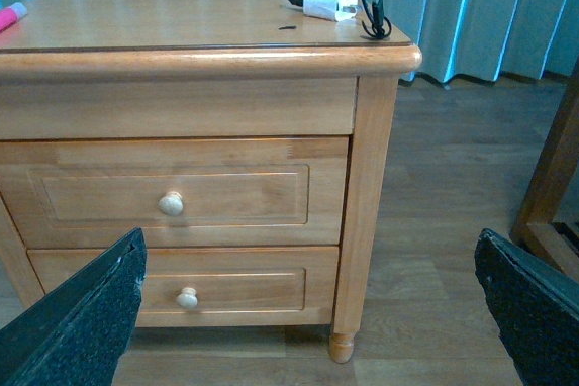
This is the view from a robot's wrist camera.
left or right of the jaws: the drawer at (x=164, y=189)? It's left for the drawer at (x=164, y=189).
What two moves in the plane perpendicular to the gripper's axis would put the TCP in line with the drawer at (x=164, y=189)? Shift 0.123 meters to the left and 0.186 meters down.
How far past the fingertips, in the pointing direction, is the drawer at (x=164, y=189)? Estimated 0.278 meters.
